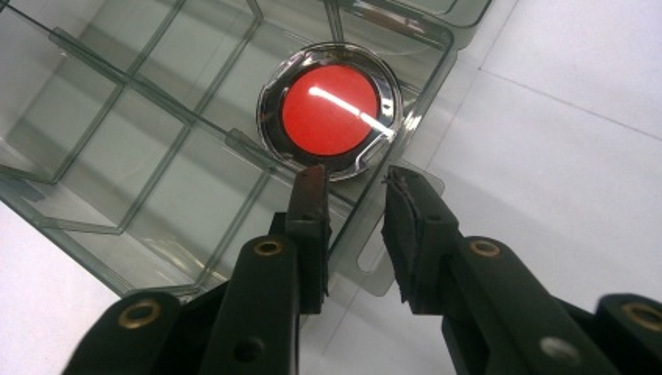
Input: 2 cm wide hole, the round red disc at 331,96 pass or not
A. Yes
B. No
Output: B.
